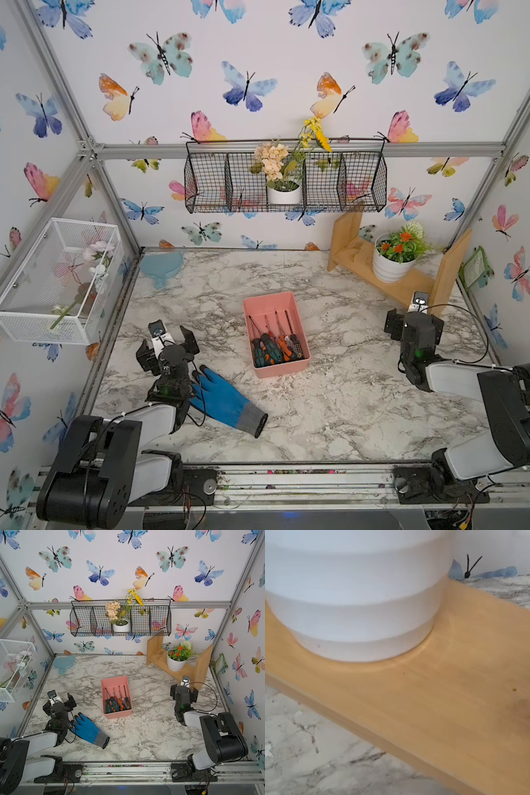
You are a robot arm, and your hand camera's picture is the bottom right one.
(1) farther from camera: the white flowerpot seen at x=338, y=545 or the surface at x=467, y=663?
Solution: the surface at x=467, y=663
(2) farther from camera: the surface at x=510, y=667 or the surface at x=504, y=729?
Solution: the surface at x=510, y=667
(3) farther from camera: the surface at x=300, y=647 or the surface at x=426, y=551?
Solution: the surface at x=300, y=647
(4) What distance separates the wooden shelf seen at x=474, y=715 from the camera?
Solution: approx. 158mm
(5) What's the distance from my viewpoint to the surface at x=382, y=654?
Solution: approx. 188mm
